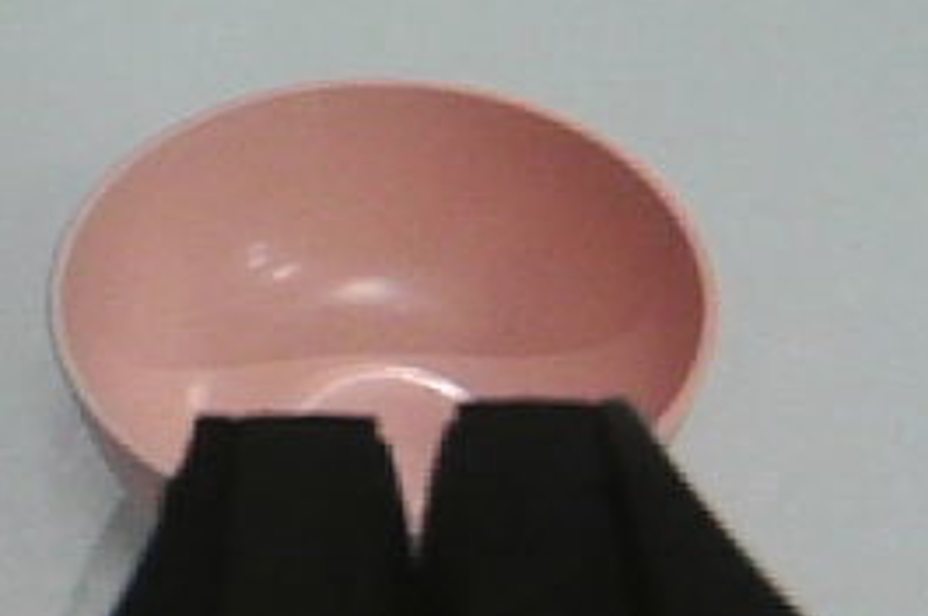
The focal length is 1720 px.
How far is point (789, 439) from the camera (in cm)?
39.2
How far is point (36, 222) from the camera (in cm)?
45.1
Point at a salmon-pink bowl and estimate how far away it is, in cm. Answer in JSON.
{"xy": [397, 250], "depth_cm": 40.9}
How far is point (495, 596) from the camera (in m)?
0.092
